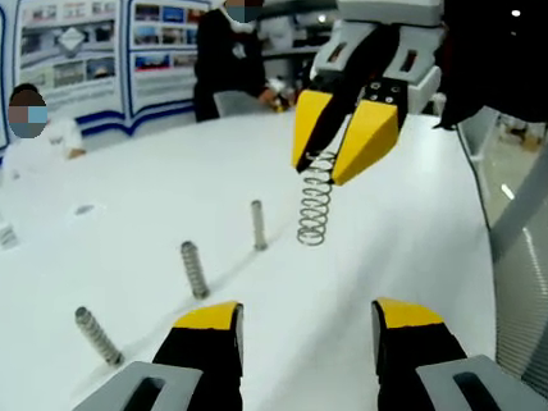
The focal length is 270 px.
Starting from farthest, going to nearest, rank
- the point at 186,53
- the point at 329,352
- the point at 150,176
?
the point at 186,53, the point at 150,176, the point at 329,352

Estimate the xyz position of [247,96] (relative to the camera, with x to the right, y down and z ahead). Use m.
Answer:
(-0.156, -0.603, 1.429)

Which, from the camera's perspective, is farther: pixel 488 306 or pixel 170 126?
pixel 170 126

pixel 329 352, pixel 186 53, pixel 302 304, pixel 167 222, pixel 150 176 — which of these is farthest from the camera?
pixel 186 53

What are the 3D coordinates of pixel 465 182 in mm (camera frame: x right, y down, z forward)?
(376, -37, 439)

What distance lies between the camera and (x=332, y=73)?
0.495ft

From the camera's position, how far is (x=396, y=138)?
0.129m

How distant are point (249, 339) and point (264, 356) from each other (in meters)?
0.021

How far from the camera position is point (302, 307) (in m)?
0.225

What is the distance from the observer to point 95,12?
4.398ft

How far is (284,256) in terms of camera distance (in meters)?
0.295

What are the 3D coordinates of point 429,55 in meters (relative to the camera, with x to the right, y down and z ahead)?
(0.092, -0.088, 0.125)

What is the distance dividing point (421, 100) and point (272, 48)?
2750 millimetres

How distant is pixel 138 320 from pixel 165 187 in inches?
13.03

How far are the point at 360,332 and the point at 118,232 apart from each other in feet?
1.106

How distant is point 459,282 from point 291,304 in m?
0.168

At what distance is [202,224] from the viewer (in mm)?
368

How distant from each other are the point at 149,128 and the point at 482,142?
2.378 metres

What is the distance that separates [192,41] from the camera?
218.1cm

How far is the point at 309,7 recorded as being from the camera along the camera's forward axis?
7.142 ft

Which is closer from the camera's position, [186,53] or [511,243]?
[511,243]

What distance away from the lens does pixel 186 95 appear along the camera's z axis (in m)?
2.349

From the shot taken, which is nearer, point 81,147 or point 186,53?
point 81,147
